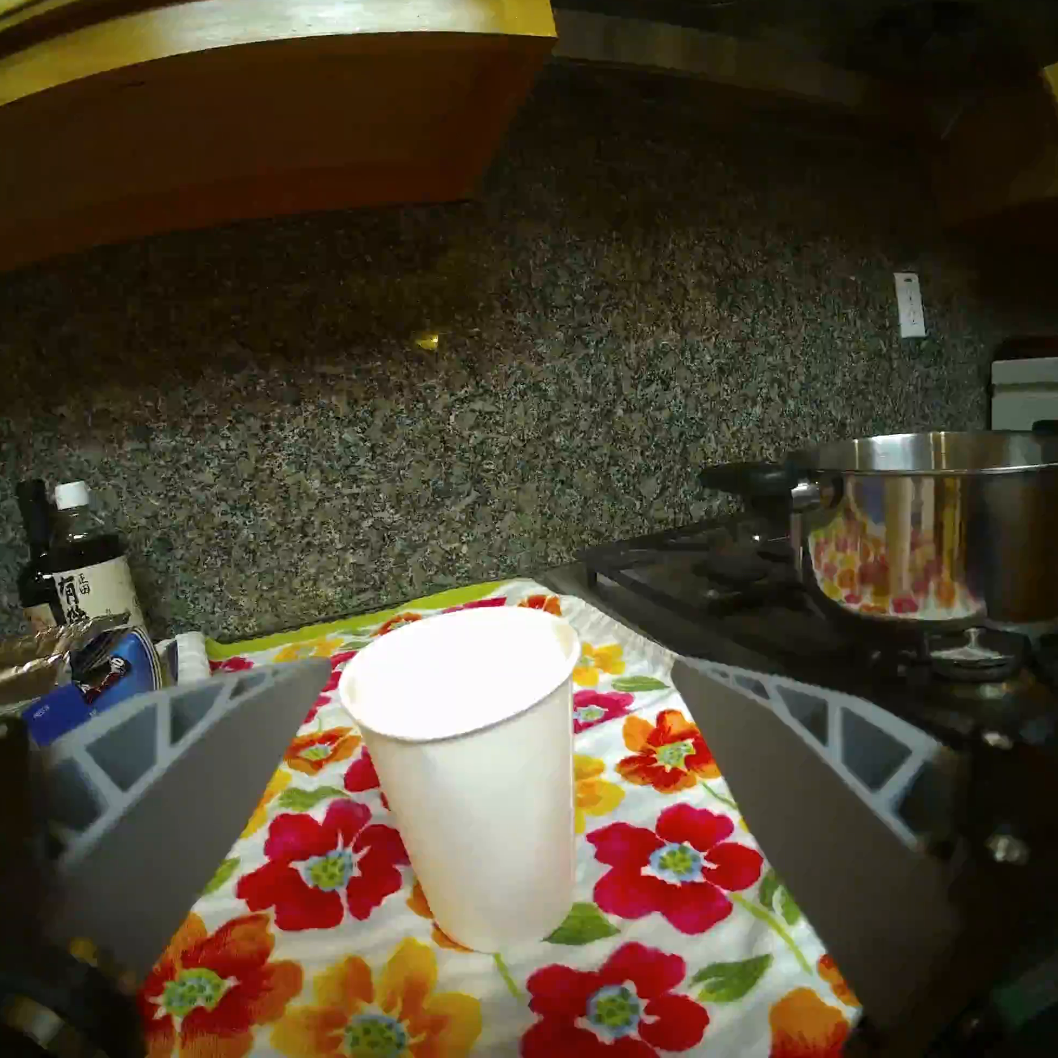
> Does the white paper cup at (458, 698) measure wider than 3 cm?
Yep.
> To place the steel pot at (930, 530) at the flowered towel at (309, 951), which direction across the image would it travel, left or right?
Left.
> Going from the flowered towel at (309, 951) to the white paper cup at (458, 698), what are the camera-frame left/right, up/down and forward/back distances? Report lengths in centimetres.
5.8 cm to the right, 9.6 cm up, 3.0 cm forward.
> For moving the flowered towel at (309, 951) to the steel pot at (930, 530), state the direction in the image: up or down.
Up.
